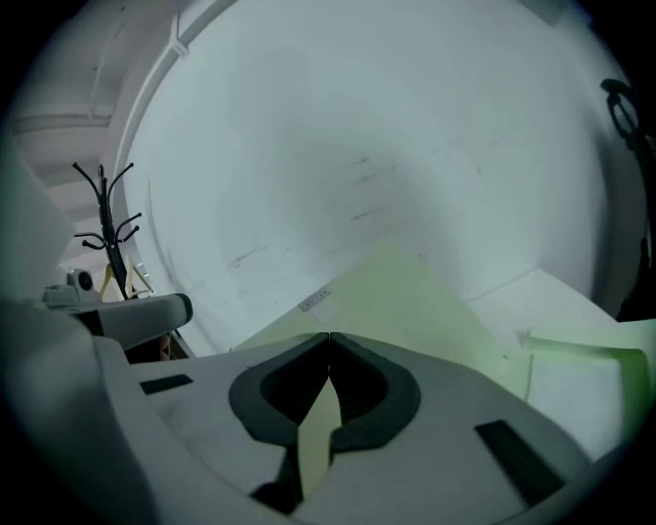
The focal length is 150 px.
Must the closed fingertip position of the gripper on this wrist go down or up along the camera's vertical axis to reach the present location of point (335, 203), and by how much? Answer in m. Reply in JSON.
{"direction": "up", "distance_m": 0.159}

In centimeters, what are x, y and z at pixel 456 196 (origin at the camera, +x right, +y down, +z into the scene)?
(22.9, -11.4, 22.3)

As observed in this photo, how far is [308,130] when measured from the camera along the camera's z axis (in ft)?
0.824

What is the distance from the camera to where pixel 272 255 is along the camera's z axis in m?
0.351

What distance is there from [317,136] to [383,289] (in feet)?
1.071

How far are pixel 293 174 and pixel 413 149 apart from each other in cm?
23.1

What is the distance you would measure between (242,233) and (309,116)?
304mm

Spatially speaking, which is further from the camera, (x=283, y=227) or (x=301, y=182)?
(x=283, y=227)

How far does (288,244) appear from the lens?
0.332 m

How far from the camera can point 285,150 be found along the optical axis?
27.3 centimetres

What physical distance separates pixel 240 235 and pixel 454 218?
474 mm

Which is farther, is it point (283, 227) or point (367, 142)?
point (283, 227)

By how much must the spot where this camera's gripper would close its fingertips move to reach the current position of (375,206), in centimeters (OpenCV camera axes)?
(9.0, -14.9, 16.0)

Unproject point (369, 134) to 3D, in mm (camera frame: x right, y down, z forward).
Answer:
(71, -224, 230)

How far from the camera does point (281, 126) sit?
259mm

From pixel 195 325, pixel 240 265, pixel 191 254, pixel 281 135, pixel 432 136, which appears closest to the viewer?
pixel 432 136

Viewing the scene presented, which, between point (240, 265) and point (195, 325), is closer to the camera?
point (240, 265)

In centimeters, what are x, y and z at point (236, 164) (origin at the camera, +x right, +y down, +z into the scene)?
(-22.7, -23.0, 30.7)

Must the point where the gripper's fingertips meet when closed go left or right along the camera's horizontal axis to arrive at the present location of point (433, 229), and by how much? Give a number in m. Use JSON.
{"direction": "right", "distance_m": 0.196}

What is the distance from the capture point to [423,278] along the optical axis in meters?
0.277

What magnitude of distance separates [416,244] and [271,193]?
31.4 centimetres

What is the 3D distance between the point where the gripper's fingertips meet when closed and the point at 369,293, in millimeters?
211

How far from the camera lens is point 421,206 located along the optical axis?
0.807ft

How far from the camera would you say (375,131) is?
225mm

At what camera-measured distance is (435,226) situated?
0.249m

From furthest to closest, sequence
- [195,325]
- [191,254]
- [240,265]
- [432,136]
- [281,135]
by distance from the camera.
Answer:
[195,325] > [191,254] > [240,265] > [281,135] > [432,136]

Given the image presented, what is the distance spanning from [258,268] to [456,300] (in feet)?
1.531
